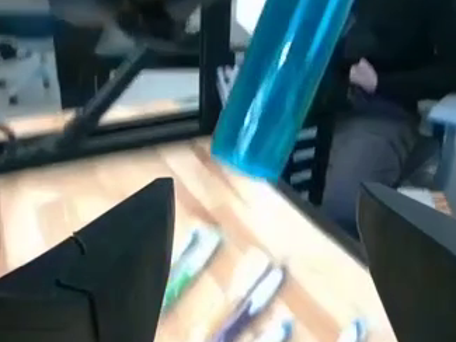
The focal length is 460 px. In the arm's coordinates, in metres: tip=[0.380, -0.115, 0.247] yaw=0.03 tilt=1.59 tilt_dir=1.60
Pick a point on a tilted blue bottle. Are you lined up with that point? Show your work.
Tilted blue bottle: pixel (306, 31)
Spot straight below the gripper: below the image
Error right in the image: about 0.009 m
Error up in the image: about 0.018 m
Image right, in the arm's axes = (cos(yaw), sin(yaw)) = (cos(0.03), sin(0.03)) = (1.000, 0.030)
Image up, in the arm's axes = (-sin(yaw), cos(yaw)) = (-0.030, 1.000)
Move = error right * image right + error up * image up = 0.009 * (1.000, 0.030) + 0.018 * (-0.030, 1.000) = (0.008, 0.018) m
New position = tip + move = (0.380, -0.115) + (0.008, 0.018) = (0.388, -0.097) m
Length of the move = sqrt(0.008^2 + 0.018^2) = 0.01970 m
Lined up (within 0.02 m)? 0.01970 < 0.02, so yes
